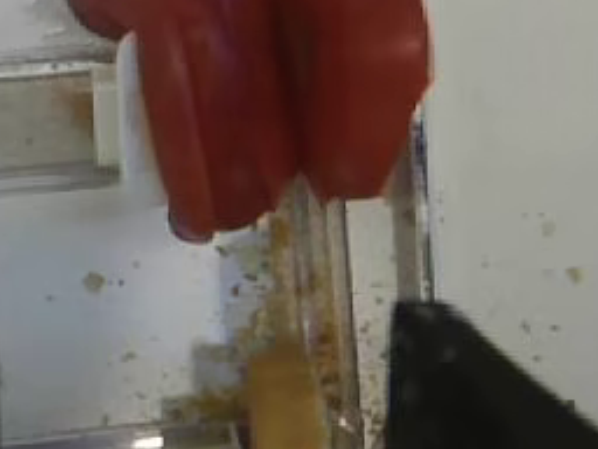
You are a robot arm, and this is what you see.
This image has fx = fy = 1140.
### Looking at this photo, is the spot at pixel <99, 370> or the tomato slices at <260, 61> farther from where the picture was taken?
spot at pixel <99, 370>

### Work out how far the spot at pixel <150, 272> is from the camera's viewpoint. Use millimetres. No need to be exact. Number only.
304

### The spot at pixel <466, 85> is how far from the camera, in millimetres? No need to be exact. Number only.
308

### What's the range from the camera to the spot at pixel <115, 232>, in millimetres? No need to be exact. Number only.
301

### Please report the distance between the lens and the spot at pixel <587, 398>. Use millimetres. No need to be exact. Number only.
325

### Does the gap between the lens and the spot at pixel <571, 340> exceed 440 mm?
no

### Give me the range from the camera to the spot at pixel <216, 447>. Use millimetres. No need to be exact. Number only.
295

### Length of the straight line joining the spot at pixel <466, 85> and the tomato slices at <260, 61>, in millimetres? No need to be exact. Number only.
83

